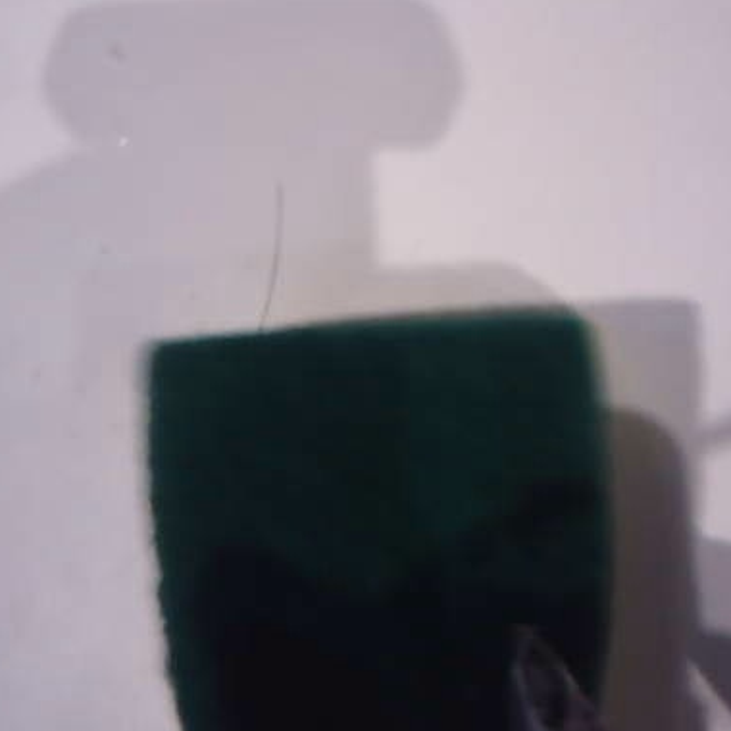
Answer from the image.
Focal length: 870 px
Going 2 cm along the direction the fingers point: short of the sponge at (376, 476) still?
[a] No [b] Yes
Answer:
[b] Yes
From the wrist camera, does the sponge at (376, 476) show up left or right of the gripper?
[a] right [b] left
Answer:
[a] right
